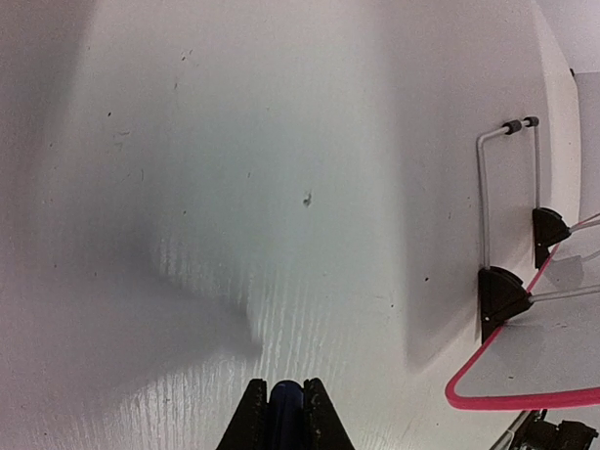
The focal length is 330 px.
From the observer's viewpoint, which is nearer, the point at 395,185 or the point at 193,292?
the point at 193,292

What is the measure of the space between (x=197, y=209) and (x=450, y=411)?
10.55 inches

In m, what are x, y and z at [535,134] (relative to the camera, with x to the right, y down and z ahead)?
(0.266, -0.100, 0.302)

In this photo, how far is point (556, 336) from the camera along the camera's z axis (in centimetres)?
15.5

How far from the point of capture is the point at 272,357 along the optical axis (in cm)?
12.5

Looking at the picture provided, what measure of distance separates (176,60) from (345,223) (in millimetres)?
91

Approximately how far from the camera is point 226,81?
0.337ft

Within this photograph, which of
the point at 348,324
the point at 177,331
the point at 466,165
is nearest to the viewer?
the point at 177,331

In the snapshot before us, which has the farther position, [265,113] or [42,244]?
[265,113]

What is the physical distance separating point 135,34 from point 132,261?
0.071 metres

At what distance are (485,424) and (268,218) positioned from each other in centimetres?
40.3

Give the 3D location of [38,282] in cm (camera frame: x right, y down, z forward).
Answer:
(-7.5, 1.7, 7.5)

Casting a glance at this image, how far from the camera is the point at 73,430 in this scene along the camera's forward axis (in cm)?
8.1

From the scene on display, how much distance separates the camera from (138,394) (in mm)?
95

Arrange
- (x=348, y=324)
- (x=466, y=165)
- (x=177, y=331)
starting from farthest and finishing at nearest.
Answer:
(x=466, y=165) → (x=348, y=324) → (x=177, y=331)

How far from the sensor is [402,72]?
0.154 meters

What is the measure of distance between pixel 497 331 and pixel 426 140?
15.6 centimetres

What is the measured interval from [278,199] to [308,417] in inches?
2.91

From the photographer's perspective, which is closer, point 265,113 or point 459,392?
point 265,113

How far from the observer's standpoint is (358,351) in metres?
0.153

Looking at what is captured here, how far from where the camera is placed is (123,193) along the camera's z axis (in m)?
0.088

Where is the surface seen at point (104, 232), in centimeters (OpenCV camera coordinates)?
(-5.7, 0.2, 8.6)

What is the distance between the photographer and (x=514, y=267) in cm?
28.1
